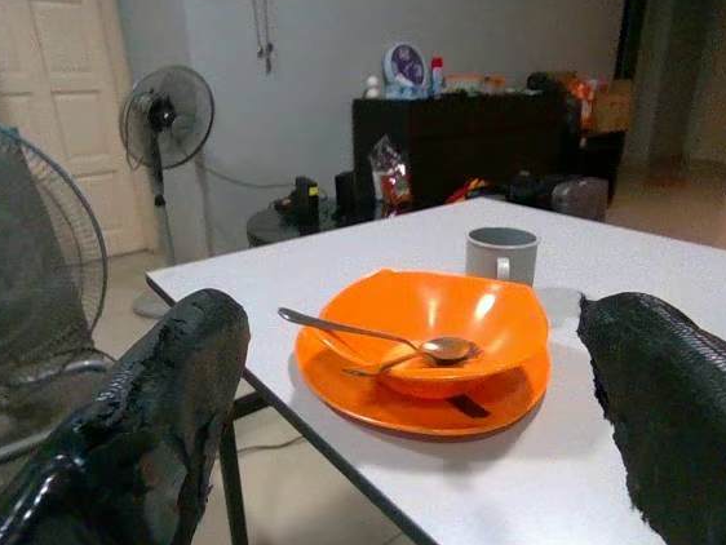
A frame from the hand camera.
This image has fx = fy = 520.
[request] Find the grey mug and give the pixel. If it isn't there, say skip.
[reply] <500, 256>
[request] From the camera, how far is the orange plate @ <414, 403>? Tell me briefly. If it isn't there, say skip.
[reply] About 391 mm.
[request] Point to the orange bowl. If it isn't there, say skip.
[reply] <420, 331>
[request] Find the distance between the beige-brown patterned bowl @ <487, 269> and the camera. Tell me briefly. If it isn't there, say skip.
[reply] skip
